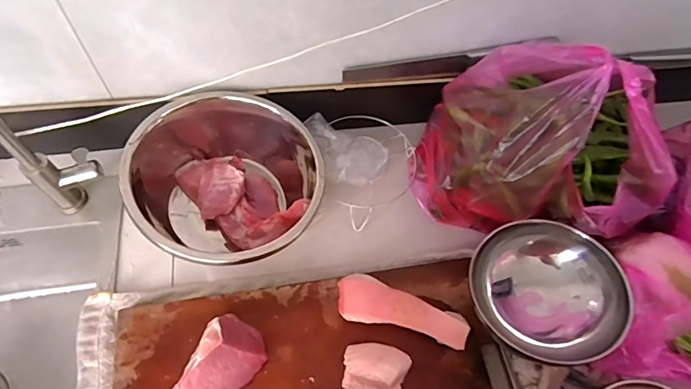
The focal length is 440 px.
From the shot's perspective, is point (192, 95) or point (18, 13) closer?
point (18, 13)

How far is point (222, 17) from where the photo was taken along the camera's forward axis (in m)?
0.506

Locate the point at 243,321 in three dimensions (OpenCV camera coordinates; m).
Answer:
(-0.121, 0.151, 0.519)

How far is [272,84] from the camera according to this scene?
59.5 cm

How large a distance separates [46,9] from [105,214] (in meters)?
0.267

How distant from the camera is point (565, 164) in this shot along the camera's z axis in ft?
1.507

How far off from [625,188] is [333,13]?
39.9cm

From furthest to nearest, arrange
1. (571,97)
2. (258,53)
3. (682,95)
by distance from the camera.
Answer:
(682,95)
(258,53)
(571,97)

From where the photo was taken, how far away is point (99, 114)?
59.4cm

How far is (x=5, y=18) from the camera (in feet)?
1.538

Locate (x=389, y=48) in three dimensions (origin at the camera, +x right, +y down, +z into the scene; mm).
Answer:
(58, -194, 583)

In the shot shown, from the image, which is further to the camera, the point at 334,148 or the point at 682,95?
the point at 682,95

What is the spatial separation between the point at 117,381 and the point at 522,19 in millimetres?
656

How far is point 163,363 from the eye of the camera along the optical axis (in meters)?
0.488

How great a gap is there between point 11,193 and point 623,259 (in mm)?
795

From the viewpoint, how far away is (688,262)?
47.4cm

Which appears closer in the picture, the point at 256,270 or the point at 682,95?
the point at 256,270

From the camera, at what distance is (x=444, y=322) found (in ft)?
1.682

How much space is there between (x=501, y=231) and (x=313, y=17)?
34.0 cm

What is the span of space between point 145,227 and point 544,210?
0.466 m

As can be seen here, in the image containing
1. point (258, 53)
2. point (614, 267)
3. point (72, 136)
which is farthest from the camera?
point (72, 136)

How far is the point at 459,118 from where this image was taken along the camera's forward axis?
1.829 feet

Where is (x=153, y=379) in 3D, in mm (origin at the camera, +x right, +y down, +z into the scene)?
(-210, 202, 480)
